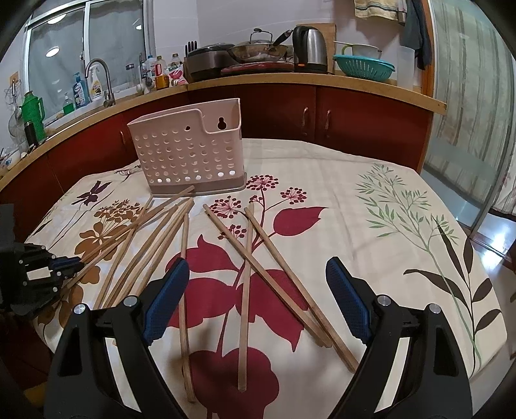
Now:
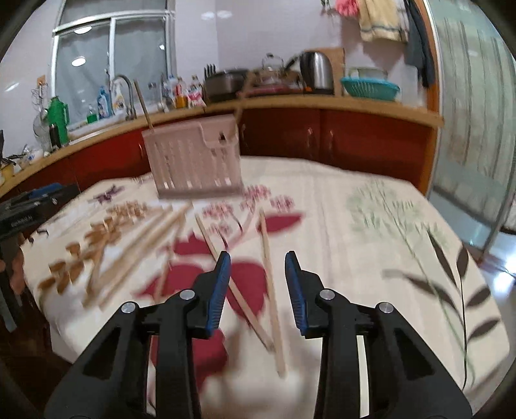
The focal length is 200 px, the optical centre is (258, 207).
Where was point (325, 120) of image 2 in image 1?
[320, 98]
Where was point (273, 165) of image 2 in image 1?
[270, 147]
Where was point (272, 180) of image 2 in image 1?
[273, 167]
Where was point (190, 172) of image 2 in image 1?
[187, 163]
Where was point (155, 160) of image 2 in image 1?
[146, 152]
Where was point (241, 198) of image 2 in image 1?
[247, 190]
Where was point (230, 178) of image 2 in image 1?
[233, 167]
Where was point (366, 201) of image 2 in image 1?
[376, 190]
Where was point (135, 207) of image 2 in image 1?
[126, 207]
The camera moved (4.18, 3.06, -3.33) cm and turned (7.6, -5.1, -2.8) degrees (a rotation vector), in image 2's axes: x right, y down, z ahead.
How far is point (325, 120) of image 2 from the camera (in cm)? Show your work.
Same point in image 1: (320, 98)
Lens distortion: too large to triangulate
Depth by eye ≈ 60.8 cm
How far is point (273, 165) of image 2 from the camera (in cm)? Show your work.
Same point in image 1: (270, 147)
Lens distortion: small
With the camera's turn undone = (270, 147) rotated by (-7.6, 5.1, 2.8) degrees = (290, 176)
Disparity in x = 290 − 273 = 17 px
Pixels from centre = 290 − 258 = 32 px
Depth = (focal length × move right − pixels from centre × move ahead) / disparity = (200 × 4.18 − 32 × (-3.33)) / 17 = (836 − (-106.56)) / 17 = 942.56 / 17 = 55.4 cm
